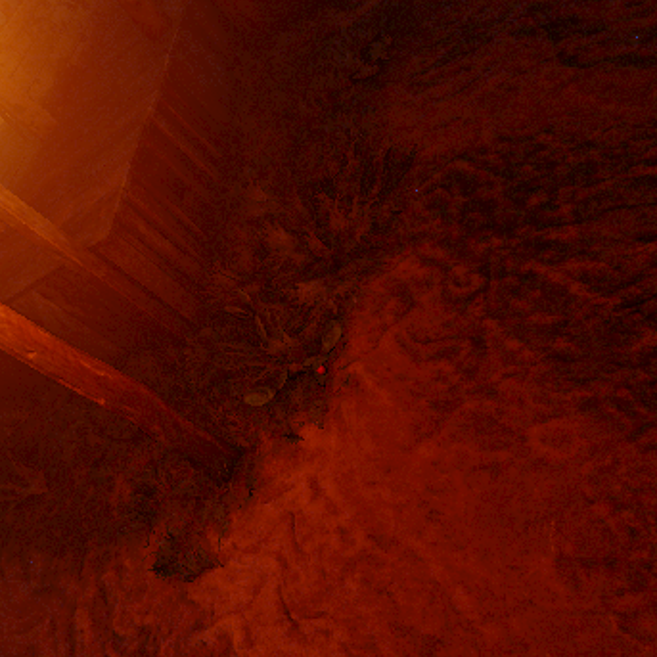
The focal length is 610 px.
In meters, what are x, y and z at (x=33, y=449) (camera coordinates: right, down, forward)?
(-2.45, 0.99, 4.81)

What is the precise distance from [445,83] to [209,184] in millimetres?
2076

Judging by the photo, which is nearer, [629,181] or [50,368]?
[50,368]

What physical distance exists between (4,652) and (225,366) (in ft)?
7.50

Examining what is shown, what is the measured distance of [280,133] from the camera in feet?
17.3

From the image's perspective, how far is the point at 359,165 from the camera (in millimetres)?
3630

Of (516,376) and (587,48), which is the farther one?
(587,48)

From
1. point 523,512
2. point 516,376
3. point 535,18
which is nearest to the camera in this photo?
point 523,512

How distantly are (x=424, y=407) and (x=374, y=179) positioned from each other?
1.43 metres

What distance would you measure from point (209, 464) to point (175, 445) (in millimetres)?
263

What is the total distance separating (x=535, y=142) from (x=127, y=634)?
3422mm

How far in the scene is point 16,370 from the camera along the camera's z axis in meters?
4.88

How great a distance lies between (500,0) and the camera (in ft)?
14.4

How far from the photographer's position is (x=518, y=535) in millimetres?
2420

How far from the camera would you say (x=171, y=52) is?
512 cm

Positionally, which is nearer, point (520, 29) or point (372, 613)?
point (372, 613)

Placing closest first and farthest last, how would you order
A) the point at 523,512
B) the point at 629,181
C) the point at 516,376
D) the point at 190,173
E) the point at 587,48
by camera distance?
the point at 523,512 → the point at 516,376 → the point at 629,181 → the point at 587,48 → the point at 190,173

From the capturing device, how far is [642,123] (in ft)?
10.2

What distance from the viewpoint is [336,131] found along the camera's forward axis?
4.70 m

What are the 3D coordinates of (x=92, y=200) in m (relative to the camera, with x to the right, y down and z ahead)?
(-1.71, -0.93, 4.20)

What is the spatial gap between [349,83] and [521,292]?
282cm

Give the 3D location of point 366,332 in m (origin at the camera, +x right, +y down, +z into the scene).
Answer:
(0.19, 0.01, 3.41)

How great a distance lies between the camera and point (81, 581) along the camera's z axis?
11.9 ft
